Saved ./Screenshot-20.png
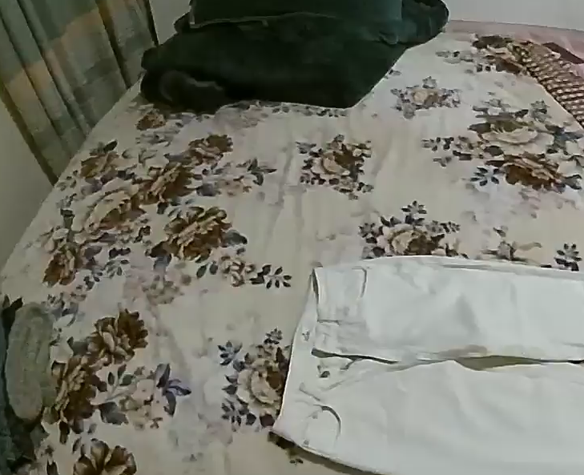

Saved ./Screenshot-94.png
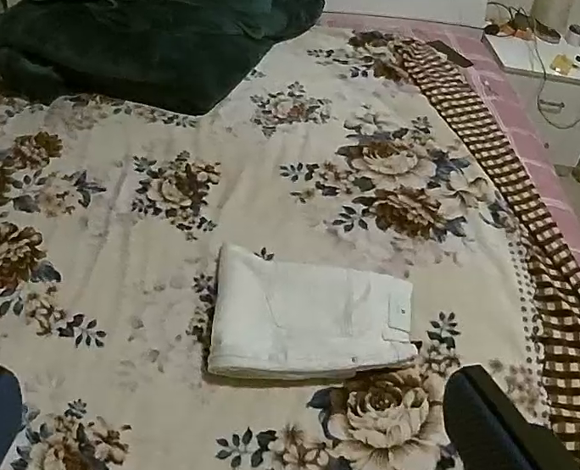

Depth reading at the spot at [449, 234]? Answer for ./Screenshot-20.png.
3.1 feet
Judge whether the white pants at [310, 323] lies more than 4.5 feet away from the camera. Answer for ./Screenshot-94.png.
no
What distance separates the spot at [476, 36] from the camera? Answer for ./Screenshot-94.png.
5.4 feet
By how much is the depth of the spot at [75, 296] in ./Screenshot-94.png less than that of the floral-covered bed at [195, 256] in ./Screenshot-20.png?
0.7 feet
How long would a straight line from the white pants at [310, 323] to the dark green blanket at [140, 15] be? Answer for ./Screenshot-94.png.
3.0 feet
